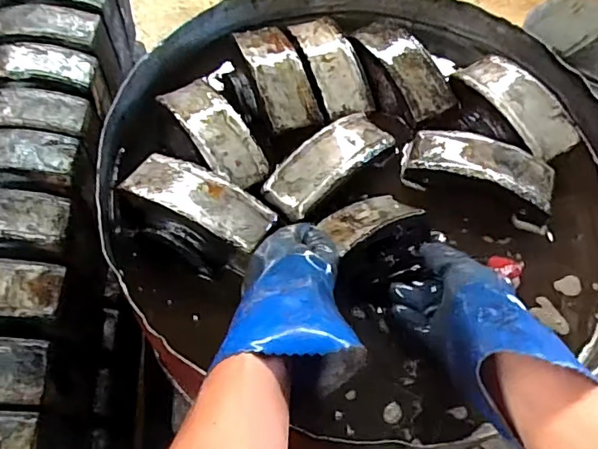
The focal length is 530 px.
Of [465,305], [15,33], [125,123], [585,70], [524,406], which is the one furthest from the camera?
[585,70]

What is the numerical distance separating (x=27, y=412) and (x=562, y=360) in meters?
0.451

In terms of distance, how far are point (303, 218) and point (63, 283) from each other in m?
0.260

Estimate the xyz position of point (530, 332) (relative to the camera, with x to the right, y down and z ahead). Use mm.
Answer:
(156, 73, 358)

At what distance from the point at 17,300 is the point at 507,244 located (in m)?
0.503

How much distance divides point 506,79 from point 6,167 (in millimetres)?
578

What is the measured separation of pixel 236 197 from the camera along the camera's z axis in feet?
1.760

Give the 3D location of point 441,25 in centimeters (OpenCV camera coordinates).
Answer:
(19.3, -26.9, 71.5)

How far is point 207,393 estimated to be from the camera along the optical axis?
0.337 meters

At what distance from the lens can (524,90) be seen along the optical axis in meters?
0.603

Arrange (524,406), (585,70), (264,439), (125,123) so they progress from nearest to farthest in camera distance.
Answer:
(264,439) → (524,406) → (125,123) → (585,70)

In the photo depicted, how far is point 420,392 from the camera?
485 mm

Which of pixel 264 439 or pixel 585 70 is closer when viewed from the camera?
pixel 264 439

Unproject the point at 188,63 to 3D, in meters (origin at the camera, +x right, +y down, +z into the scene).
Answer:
(-0.141, -0.206, 0.677)

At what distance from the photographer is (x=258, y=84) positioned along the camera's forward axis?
0.608 metres

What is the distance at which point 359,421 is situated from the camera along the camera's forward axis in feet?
1.568

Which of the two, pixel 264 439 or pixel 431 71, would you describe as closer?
pixel 264 439

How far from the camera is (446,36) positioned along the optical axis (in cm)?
72.0

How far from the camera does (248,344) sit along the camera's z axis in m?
0.363

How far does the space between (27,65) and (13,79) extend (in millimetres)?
25

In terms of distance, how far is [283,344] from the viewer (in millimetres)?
357

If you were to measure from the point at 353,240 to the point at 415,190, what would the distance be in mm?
131

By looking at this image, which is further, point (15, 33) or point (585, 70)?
point (585, 70)
